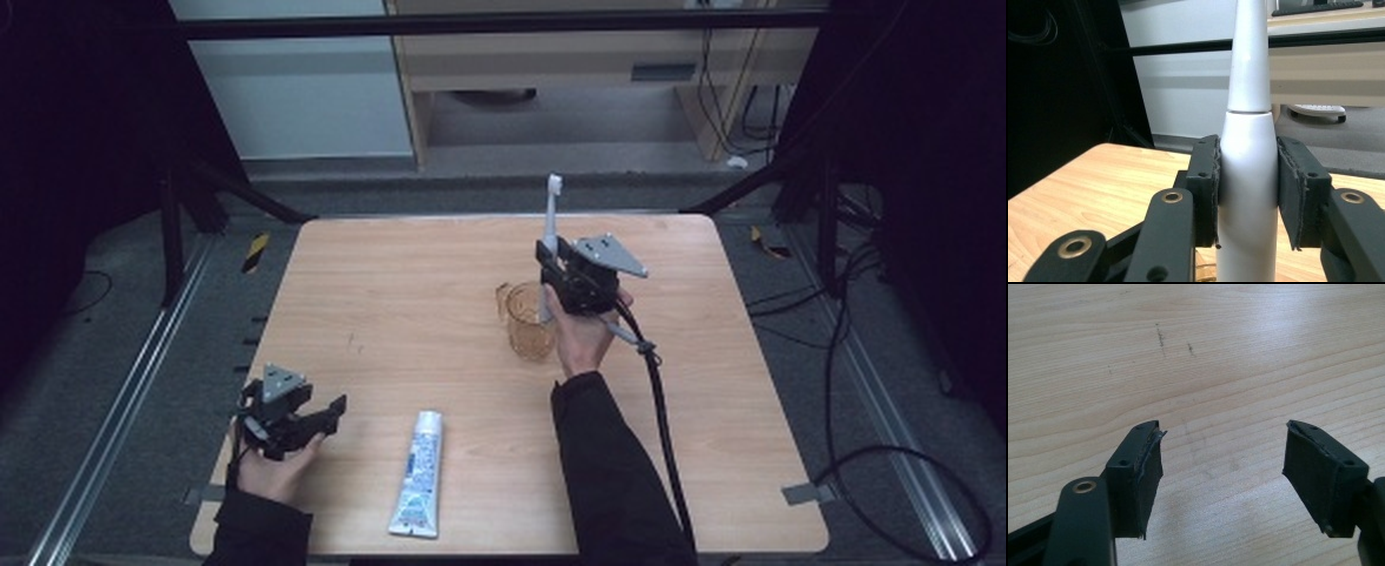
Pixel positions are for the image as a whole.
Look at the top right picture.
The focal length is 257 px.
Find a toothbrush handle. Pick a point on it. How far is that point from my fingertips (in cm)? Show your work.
Where the fingertips would meet: at (1244, 160), depth ≈ 11.2 cm
Toothbrush handle: at (1247, 176), depth ≈ 9.3 cm
Ahead = object depth − fingertip depth = 9.3 − 11.2 = -1.9 cm
Right of the fingertips ≈ 0.0 cm
Down from the fingertips ≈ 0.5 cm
Total distance = √(ahead² + right² + down²) = √((-1.9)² + 0.0² + 0.5²) = 2.0 cm
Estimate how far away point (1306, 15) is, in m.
1.174
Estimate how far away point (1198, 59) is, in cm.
138.8
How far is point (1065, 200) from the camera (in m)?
0.406
